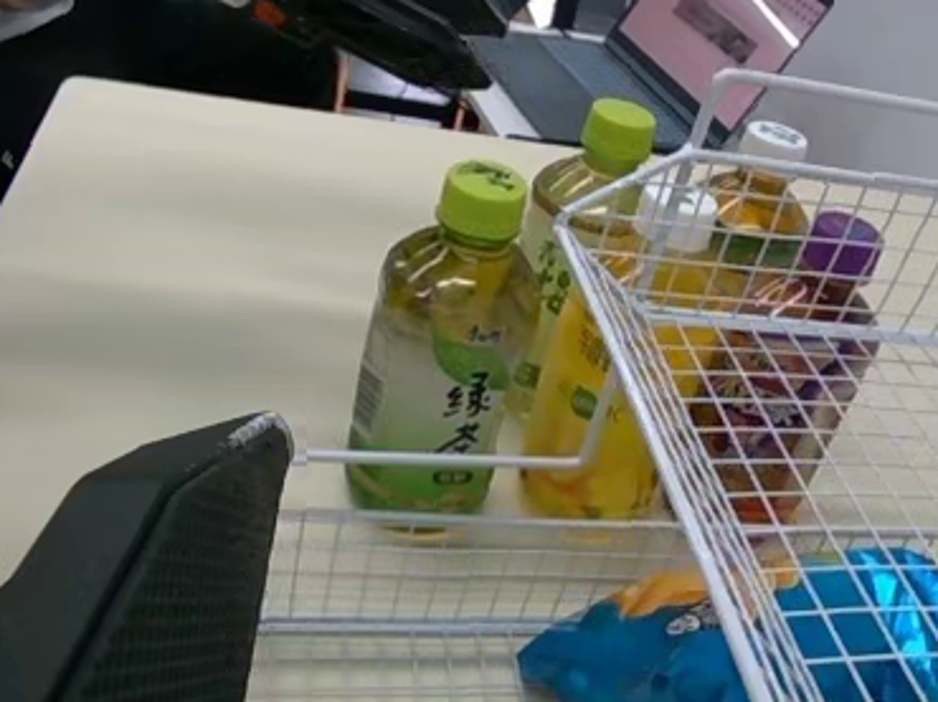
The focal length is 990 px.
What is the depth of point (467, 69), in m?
0.39
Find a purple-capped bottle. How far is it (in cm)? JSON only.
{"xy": [779, 391], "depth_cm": 38.1}
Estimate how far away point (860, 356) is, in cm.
38.7
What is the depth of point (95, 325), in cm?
45.5
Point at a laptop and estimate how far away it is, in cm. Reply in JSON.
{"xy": [721, 6], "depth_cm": 119.6}
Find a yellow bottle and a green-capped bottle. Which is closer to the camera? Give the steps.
Yellow bottle: at (614, 487), depth ≈ 39.8 cm
Green-capped bottle: at (457, 307), depth ≈ 34.6 cm
Comparison: 34.6 < 39.8
Closer: green-capped bottle
